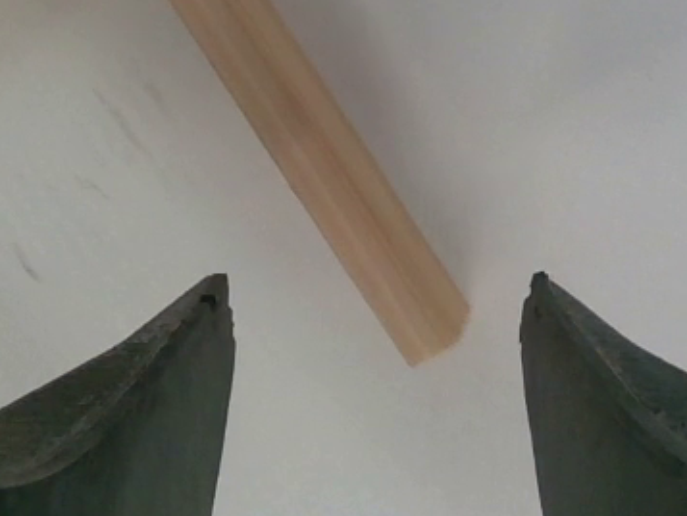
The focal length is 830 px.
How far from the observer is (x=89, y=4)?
0.661ft

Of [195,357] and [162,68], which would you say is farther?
[162,68]

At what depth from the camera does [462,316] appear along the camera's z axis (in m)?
0.187

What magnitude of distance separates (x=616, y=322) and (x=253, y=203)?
0.089 meters

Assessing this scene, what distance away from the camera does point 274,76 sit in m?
0.171

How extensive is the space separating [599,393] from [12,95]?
0.568 feet

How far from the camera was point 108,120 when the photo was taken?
207 mm

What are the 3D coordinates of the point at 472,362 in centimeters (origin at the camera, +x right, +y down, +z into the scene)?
(3.1, 2.4, 19.7)

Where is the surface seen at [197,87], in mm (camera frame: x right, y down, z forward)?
(-35, -41, 199)

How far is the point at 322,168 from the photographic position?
0.564ft

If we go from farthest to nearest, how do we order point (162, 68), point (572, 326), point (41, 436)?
point (162, 68), point (572, 326), point (41, 436)

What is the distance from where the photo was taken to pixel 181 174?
20.5 centimetres

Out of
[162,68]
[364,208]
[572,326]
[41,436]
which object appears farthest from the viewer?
[162,68]

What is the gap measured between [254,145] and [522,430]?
0.093 meters

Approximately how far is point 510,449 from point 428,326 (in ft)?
0.144

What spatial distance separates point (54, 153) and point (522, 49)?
0.120 meters

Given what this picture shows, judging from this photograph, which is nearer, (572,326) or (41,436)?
(41,436)

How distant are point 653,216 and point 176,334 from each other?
11.2cm

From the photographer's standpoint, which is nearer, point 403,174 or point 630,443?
point 630,443

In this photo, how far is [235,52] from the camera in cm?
17.0

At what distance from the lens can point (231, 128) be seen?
0.199 m

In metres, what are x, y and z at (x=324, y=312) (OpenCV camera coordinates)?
(-0.004, 0.013, 0.204)

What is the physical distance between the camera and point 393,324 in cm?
17.8
